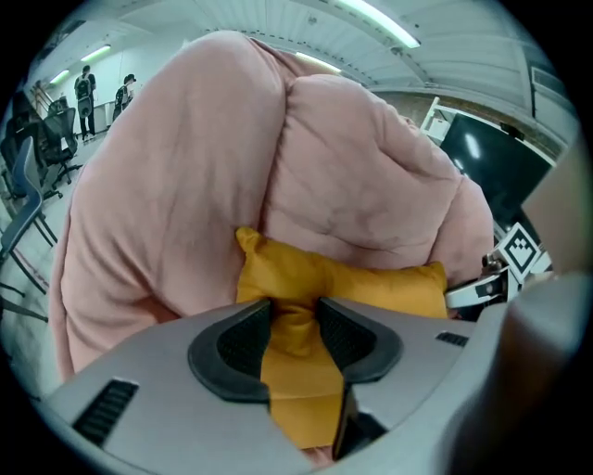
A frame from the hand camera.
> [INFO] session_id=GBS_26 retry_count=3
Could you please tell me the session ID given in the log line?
GBS_26
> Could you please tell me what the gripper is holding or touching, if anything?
The gripper is holding a piece of yellow fabric that looks like a small cushion.
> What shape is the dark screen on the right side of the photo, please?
Roughly rectangular
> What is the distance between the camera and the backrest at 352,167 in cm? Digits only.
14.1
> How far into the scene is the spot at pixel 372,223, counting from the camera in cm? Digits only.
17.8
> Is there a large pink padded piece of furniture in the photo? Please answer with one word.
Yes
